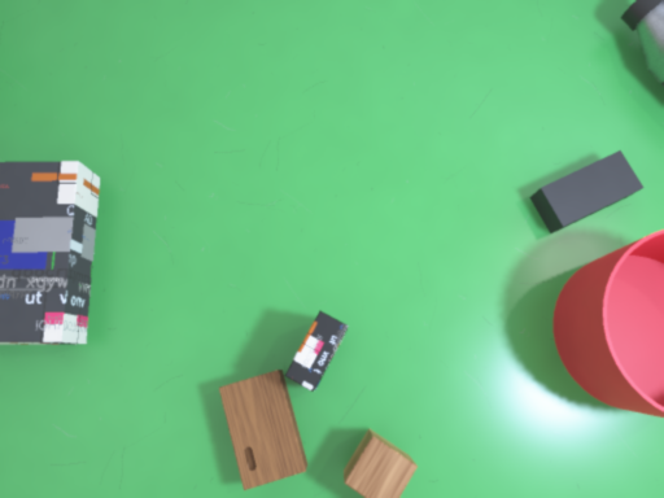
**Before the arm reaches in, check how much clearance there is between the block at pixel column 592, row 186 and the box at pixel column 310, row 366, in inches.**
6.4

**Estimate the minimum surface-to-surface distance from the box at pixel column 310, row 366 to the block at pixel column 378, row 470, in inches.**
1.7

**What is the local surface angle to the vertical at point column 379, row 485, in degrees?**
90

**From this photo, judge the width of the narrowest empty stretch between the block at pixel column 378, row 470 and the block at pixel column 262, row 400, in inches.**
0.9

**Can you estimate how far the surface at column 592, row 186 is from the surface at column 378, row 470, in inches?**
9.4

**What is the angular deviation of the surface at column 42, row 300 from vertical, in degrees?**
90

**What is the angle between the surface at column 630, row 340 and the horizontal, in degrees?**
0

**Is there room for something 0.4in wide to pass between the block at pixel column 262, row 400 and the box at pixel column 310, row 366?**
nope

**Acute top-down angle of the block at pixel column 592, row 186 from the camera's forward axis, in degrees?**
67

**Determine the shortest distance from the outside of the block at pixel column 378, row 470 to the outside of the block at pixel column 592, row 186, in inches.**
7.3

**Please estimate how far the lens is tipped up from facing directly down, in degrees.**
12

